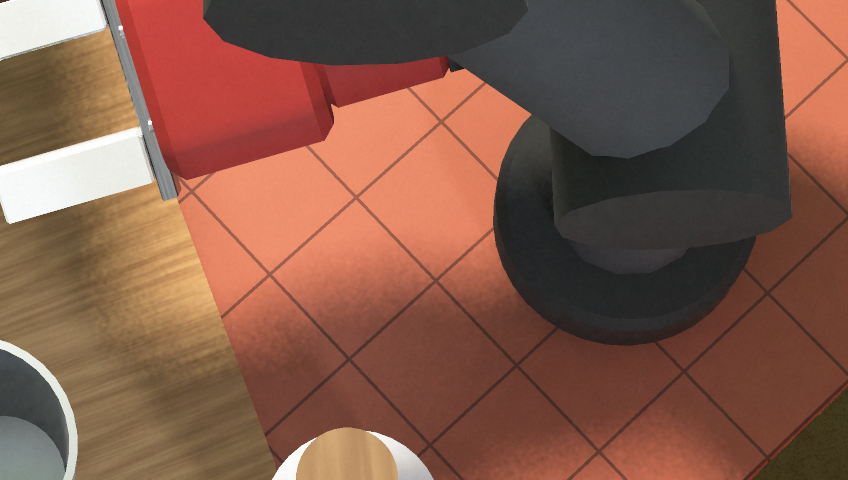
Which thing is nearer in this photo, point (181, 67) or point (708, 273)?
point (181, 67)

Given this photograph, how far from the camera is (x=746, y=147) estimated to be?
752mm

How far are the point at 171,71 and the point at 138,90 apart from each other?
0.96 inches

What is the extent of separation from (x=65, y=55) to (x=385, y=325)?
0.173 m

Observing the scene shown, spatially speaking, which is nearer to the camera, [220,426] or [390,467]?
[390,467]

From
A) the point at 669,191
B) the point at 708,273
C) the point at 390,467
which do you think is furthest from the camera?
the point at 708,273

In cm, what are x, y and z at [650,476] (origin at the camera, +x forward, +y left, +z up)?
(92.4, -8.9, -9.3)

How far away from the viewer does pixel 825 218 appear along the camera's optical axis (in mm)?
951

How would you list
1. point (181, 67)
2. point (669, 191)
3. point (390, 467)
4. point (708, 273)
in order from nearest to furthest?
point (390, 467) → point (669, 191) → point (181, 67) → point (708, 273)

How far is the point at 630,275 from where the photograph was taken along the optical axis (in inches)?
35.75

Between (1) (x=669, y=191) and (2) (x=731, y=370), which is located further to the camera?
(2) (x=731, y=370)

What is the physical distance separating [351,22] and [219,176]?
15.01 inches

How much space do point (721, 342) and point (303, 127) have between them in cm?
21.8

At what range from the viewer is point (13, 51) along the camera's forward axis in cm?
81.6

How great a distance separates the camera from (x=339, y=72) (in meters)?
0.808

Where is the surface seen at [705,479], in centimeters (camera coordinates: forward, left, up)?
(92.4, -11.0, -9.4)

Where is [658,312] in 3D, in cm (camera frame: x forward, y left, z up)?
(90.5, -9.0, -2.8)

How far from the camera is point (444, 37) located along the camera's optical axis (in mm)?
591

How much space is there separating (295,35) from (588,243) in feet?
0.795

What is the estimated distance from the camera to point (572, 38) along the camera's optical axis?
25.76 inches

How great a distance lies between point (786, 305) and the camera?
942 millimetres

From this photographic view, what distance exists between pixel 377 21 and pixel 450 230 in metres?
0.374

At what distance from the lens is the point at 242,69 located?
806 mm
